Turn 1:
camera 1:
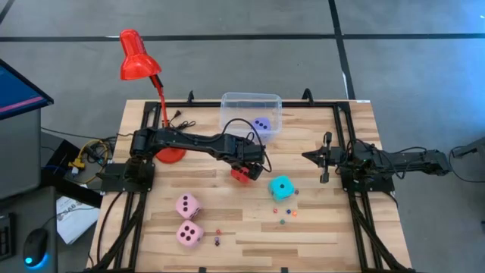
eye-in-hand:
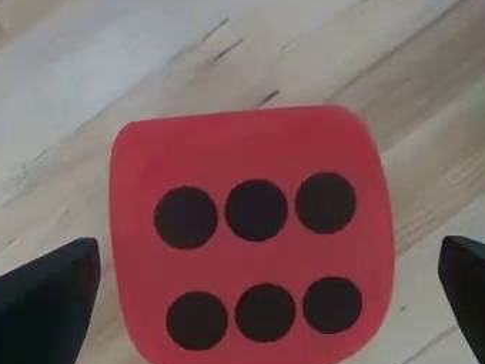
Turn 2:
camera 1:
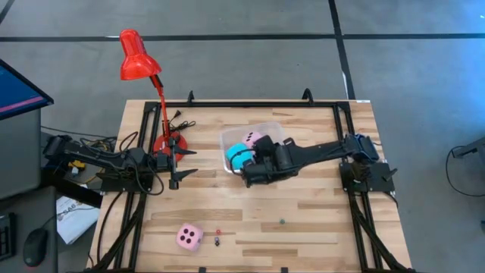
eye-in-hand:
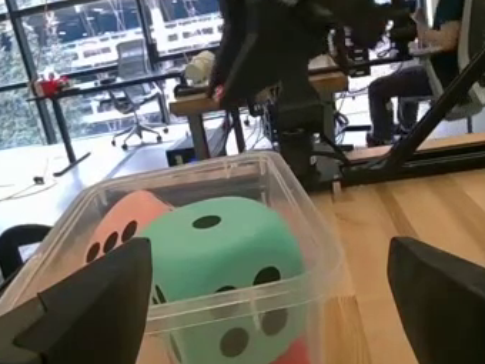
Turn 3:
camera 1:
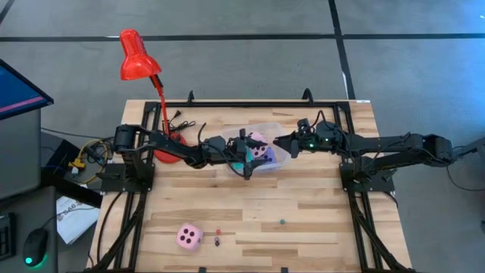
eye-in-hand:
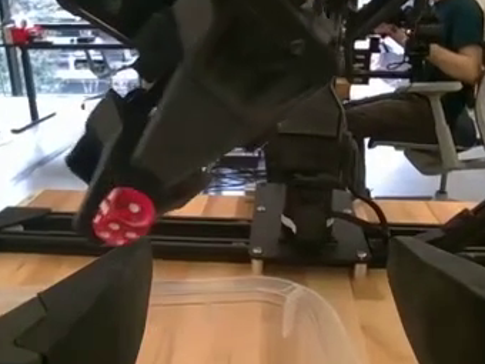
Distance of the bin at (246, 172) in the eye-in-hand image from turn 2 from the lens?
Roughly 0.44 m.

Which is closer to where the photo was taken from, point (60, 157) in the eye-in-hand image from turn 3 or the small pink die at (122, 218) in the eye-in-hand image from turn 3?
The small pink die at (122, 218) in the eye-in-hand image from turn 3.

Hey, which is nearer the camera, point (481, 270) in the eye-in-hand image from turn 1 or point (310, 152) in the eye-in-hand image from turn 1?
Point (481, 270) in the eye-in-hand image from turn 1.

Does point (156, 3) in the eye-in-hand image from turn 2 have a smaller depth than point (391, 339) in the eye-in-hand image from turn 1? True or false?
False.

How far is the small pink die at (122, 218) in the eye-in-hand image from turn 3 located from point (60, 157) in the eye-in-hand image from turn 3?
Roughly 3.54 m.

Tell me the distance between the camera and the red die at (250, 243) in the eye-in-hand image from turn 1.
Roughly 0.12 m.

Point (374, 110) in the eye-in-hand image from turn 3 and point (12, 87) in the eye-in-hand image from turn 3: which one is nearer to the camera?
Point (374, 110) in the eye-in-hand image from turn 3.

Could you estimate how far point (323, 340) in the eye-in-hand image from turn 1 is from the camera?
Roughly 0.13 m.

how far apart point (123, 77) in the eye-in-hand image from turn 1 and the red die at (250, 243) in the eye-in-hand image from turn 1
Roughly 0.10 m.

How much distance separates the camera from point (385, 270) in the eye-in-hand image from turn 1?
Roughly 0.13 m.

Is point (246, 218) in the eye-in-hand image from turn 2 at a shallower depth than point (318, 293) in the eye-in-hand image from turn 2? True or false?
False.

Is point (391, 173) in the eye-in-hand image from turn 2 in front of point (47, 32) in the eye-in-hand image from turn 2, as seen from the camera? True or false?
True.

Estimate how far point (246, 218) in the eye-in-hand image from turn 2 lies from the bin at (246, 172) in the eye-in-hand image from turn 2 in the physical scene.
Roughly 0.18 m.

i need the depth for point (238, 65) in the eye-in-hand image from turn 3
Roughly 0.14 m.

